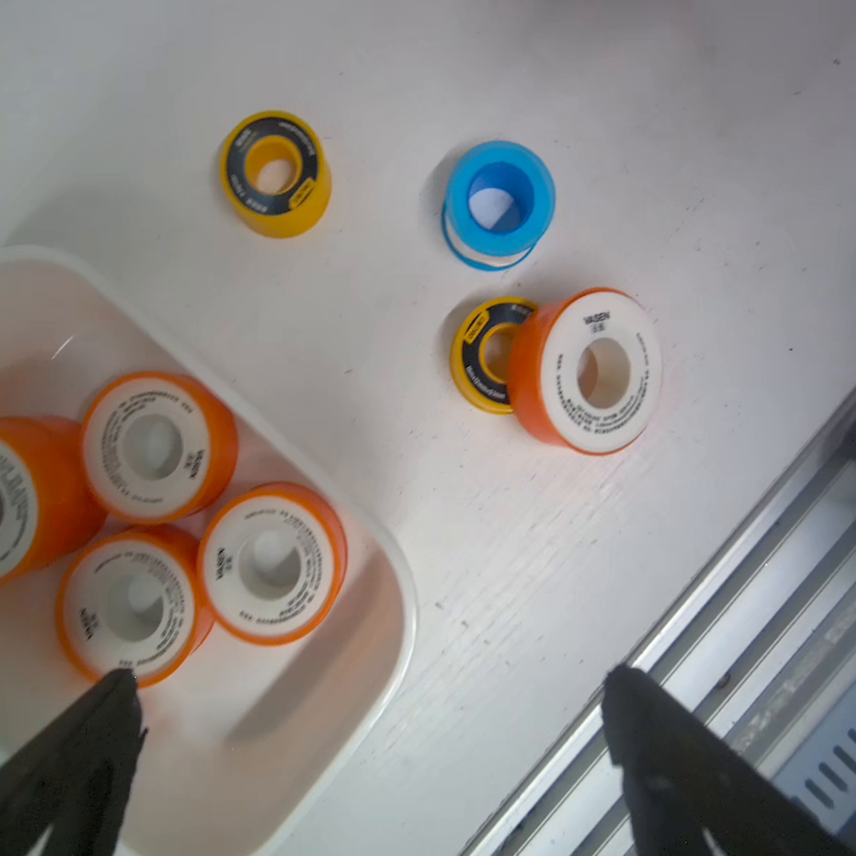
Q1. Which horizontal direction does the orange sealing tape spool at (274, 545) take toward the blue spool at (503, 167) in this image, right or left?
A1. Right

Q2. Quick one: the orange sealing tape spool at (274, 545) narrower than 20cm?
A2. Yes

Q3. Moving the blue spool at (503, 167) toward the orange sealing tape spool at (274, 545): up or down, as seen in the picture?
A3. Down

